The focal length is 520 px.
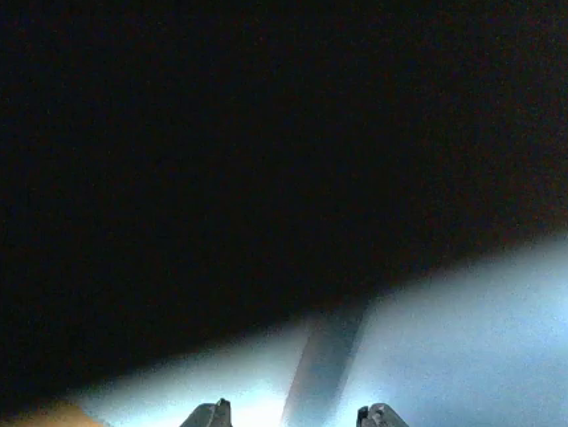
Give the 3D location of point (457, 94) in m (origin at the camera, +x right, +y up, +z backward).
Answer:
(0.040, 0.027, -0.122)

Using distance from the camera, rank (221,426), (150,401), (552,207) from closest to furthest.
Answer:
(221,426) → (552,207) → (150,401)

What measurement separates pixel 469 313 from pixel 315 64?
0.236ft

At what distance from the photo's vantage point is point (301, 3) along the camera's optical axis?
0.137 metres

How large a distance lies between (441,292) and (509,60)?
0.178ft

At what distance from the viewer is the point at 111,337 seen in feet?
0.490

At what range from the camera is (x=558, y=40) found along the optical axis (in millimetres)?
114

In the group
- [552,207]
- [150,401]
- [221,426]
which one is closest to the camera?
[221,426]

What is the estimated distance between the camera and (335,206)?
0.128 metres

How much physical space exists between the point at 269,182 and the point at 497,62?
6.1 cm

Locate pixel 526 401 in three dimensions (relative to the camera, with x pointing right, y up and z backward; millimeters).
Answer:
(50, -39, -104)

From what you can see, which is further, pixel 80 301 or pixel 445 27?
pixel 80 301

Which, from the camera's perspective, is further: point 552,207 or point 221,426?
point 552,207

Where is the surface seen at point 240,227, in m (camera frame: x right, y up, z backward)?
(-0.011, -0.004, -0.137)

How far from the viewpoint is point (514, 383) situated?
105mm

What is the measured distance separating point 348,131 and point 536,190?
0.149ft

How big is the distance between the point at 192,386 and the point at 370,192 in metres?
0.069

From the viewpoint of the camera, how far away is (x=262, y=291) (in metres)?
0.132

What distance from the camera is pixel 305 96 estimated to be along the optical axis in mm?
135

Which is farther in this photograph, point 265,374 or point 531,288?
point 265,374

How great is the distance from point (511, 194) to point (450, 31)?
4.2cm

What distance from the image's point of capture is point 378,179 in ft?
0.412

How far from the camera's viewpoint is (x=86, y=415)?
0.149 metres
